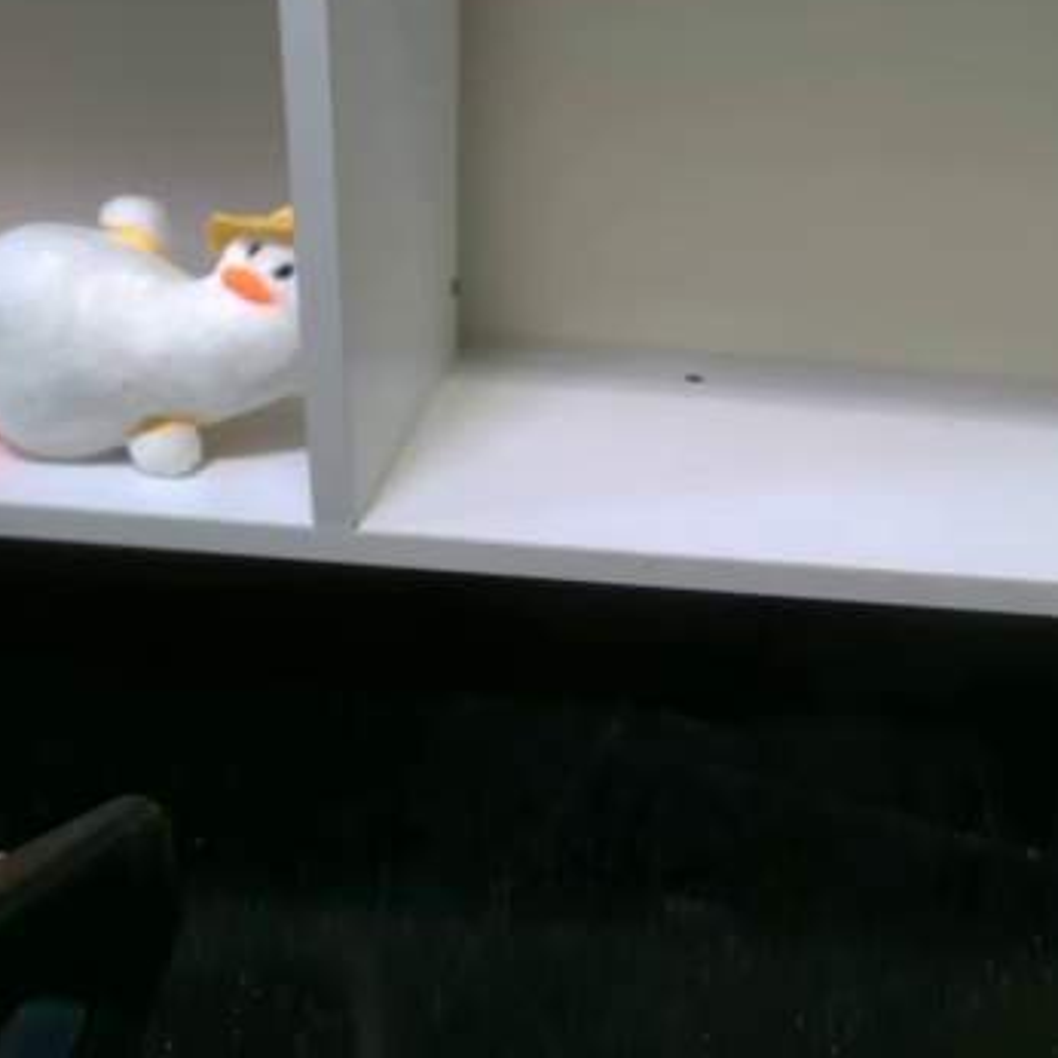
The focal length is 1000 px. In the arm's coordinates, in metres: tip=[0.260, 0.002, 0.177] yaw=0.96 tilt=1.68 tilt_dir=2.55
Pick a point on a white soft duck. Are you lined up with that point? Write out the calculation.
White soft duck: at (120, 353)
Going straight down, the gripper lands: below the image
Error right in the image ≈ -0.206 m
Error up in the image ≈ 0.247 m
Image right, in the arm's axes = (cos(yaw), sin(yaw)) = (cos(0.96), sin(0.96)) = (0.574, 0.819)
Image up, in the arm's axes = (-sin(yaw), cos(yaw)) = (-0.819, 0.574)
Move = error right × image right + error up × image up = -0.206 × (0.574, 0.819) + 0.247 × (-0.819, 0.574) = (-0.321, -0.027) m
Goal = tip + move = (0.260, 0.002) + (-0.321, -0.027) = (-0.061, -0.025) m
Length of the move = √((-0.321)² + (-0.027)²) = 0.322 m
Lined up (within 0.02 m)? 0.322 ≥ 0.02, so no
